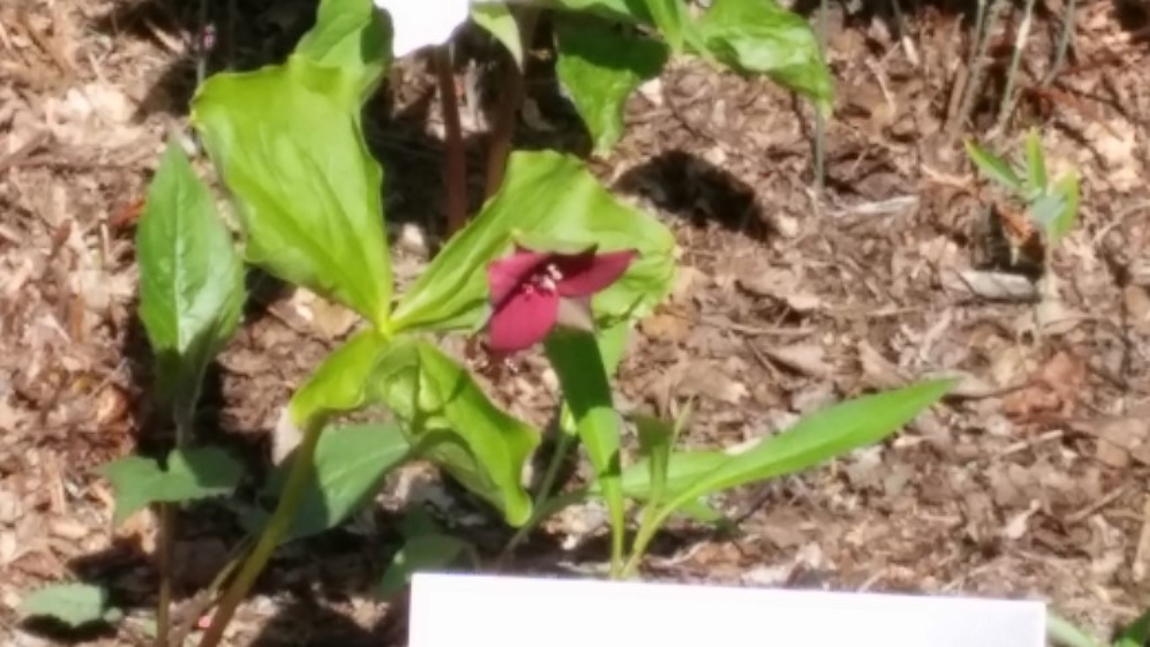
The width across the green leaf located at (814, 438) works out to 2 centimetres.
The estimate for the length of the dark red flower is 6 centimetres.
